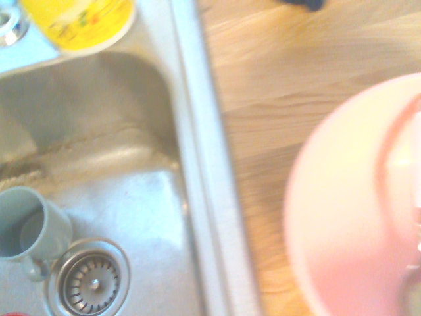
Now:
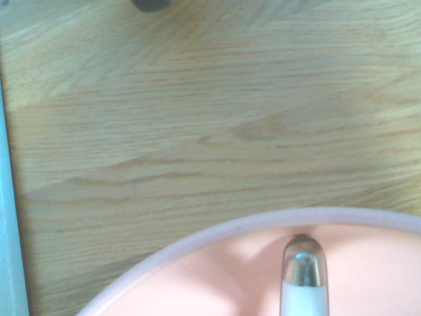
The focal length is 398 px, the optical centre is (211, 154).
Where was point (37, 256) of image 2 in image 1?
[235, 144]
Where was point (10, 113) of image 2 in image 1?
[215, 69]
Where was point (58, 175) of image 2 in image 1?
[245, 102]
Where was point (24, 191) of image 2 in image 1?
[225, 110]
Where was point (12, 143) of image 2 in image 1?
[217, 85]
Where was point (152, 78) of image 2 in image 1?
[302, 52]
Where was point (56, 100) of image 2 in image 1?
[243, 62]
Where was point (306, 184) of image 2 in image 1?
hidden
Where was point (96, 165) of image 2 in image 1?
[269, 97]
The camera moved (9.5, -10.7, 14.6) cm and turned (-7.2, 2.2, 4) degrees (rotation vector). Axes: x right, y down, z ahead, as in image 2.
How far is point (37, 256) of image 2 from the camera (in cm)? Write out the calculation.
In image 1: (235, 144)
Lens distortion: small
Without the rotation = (235, 144) rotated by (7.2, -2.2, -4) degrees = (217, 92)
Disparity in x = 217 - 37 = 180 px
Pixels from centre = 217 - 211 = 6 px
Depth = (focal length × move right - pixels from centre × move ahead) / disparity = (398 × 9.5 - 6 × 14.6) / 180 = (3781 - 87.6) / 180 = 3693.4 / 180 = 20.5 cm
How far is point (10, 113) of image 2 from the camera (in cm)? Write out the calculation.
In image 1: (215, 69)
Lens distortion: small
Without the rotation = (215, 69) rotated by (7.2, -2.2, -4) degrees = (192, 15)
Disparity in x = 192 - 10 = 182 px
Pixels from centre = 192 - 211 = -19 px
Depth = (focal length × move right - pixels from centre × move ahead) / disparity = (398 × 9.5 - (-19) × 14.6) / 182 = (3781 - (-277.4)) / 182 = 4058.4 / 182 = 22.3 cm
